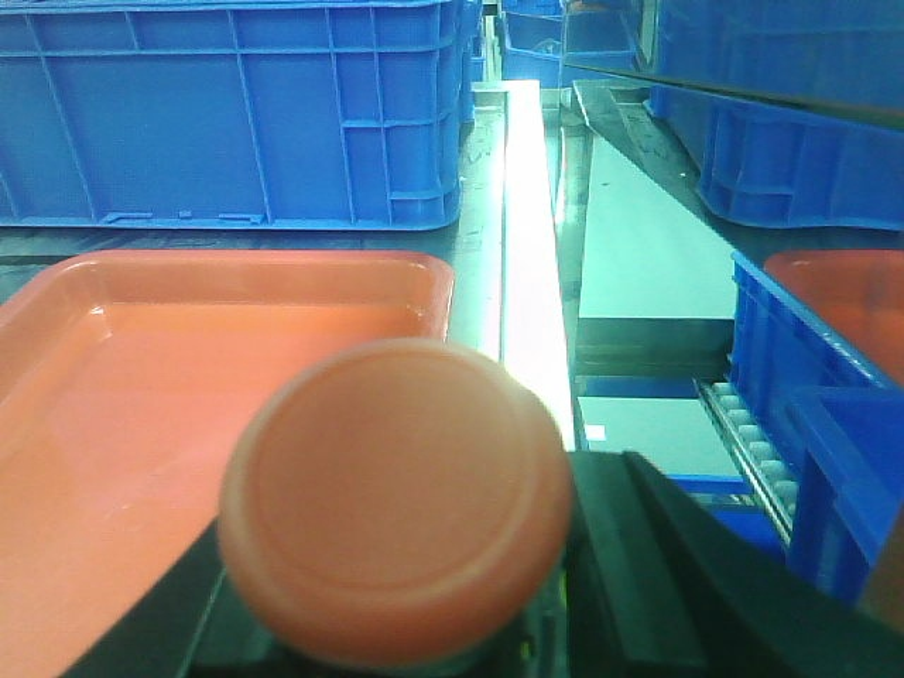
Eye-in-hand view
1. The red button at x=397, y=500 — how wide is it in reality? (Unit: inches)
1.5
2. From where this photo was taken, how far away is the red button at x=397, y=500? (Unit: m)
0.074
